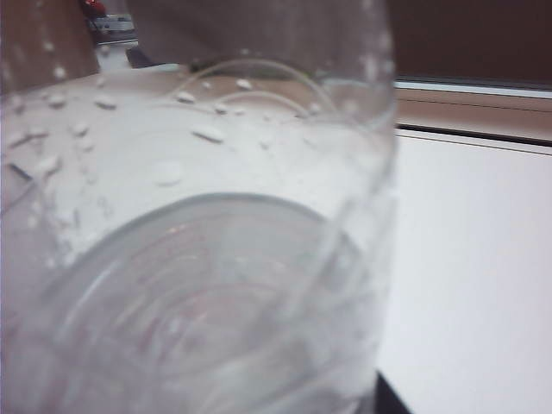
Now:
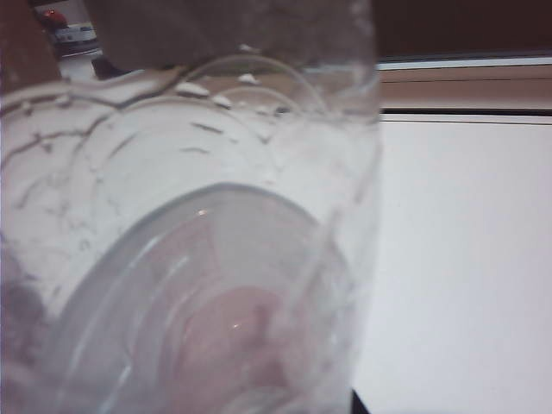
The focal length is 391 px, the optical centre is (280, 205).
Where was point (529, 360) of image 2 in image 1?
[511, 370]
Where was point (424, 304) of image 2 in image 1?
[418, 309]
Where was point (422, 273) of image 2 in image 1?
[419, 281]
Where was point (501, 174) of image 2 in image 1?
[509, 199]
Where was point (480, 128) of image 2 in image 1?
[495, 154]
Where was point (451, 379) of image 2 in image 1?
[434, 378]
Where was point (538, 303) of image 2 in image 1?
[528, 320]
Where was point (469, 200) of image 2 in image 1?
[475, 219]
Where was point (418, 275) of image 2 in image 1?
[416, 282]
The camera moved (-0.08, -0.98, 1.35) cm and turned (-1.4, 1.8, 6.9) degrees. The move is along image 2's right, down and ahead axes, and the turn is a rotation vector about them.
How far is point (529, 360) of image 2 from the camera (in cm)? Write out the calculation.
Same point in image 1: (511, 370)
Lens distortion: small
Without the rotation = (511, 370) rotated by (1.4, -1.8, -6.9) degrees = (510, 329)
Shift in y = 329 − 360 = -31 px
Pixels from centre = 329 − 205 = 124 px
Depth = (focal length × move down − pixels from centre × move ahead) ÷ shift = (391 × (-0.98) − 124 × 1.35) ÷ (-31) = (-383.18 − 167.4) ÷ (-31) = -550.58 ÷ (-31) = 17.8 cm
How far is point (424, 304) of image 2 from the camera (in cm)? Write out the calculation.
Same point in image 1: (418, 309)
Lens distortion: small
Without the rotation = (418, 309) rotated by (1.4, -1.8, -6.9) degrees = (414, 282)
Shift in y = 282 − 304 = -22 px
Pixels from centre = 282 − 205 = 77 px
Depth = (focal length × move down − pixels from centre × move ahead) ÷ shift = (391 × (-0.98) − 77 × 1.35) ÷ (-22) = (-383.18 − 103.95) ÷ (-22) = -487.13 ÷ (-22) = 22.1 cm
